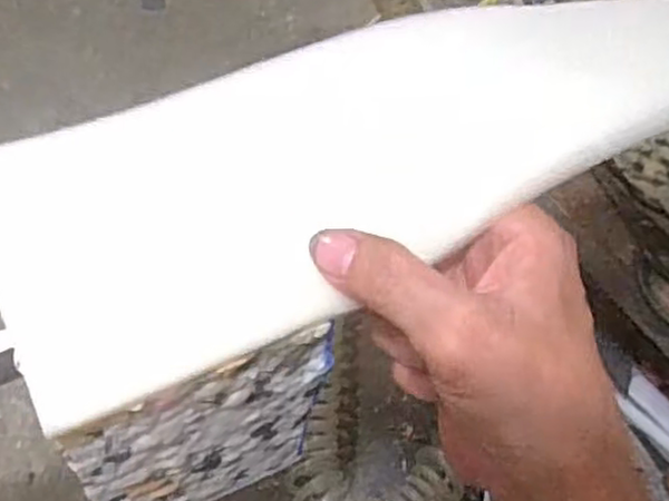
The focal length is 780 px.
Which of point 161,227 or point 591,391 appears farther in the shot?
point 161,227

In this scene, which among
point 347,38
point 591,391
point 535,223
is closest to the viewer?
point 591,391

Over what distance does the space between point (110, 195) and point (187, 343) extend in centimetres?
6.3

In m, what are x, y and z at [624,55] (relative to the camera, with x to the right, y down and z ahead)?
(0.111, -0.074, 0.304)

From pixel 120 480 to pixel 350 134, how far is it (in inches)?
6.31

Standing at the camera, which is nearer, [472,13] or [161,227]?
[161,227]

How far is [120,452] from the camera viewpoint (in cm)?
27.4

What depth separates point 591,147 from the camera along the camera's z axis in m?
0.271

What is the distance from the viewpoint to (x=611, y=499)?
9.19 inches

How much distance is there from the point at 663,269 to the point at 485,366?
1.920 feet

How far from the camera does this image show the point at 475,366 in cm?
22.9

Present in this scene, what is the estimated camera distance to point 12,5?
3.960 ft

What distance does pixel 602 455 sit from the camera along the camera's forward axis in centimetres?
23.4

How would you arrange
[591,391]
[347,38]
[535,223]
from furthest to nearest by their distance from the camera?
[347,38], [535,223], [591,391]

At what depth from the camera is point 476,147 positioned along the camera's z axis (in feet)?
0.930

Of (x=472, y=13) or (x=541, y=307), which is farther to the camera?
(x=472, y=13)

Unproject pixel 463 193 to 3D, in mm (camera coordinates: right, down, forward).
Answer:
(45, -20, 275)

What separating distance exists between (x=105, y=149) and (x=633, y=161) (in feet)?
2.047

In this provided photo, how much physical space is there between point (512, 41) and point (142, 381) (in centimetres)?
19.8

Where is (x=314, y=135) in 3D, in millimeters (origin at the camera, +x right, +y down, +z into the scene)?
(-7, -43, 295)

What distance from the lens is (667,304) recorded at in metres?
0.733

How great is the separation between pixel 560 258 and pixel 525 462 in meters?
0.067

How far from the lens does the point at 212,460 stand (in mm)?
336
